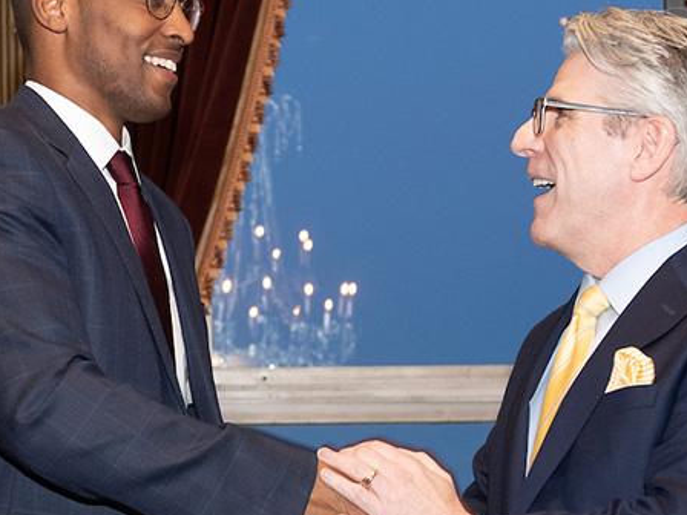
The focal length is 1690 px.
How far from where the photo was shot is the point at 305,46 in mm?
5581

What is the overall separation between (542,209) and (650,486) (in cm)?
57

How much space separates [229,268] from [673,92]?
122 inches

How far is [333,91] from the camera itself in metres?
5.58

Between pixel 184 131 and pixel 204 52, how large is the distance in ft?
0.84

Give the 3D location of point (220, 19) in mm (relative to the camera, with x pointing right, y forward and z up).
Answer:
(-375, 5181, 725)

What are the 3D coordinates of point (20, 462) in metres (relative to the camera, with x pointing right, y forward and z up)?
(-0.45, 2.36, -0.29)

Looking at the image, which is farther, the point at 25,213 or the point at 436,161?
the point at 436,161

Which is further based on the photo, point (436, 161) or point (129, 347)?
point (436, 161)

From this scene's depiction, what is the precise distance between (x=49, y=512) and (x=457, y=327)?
3.14m

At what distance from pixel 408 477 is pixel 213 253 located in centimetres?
264

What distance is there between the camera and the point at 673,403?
2265 mm

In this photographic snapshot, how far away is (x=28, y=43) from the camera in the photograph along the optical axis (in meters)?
2.98

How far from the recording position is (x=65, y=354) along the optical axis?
2.38 meters

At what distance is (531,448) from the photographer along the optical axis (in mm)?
2479

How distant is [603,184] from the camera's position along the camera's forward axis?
8.27 feet

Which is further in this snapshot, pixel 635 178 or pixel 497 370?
pixel 497 370

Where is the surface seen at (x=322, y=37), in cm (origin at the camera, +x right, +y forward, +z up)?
(-7, 559, 72)

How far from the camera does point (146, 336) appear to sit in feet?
8.42

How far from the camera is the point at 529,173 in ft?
8.94

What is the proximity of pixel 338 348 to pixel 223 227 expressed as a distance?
613 mm
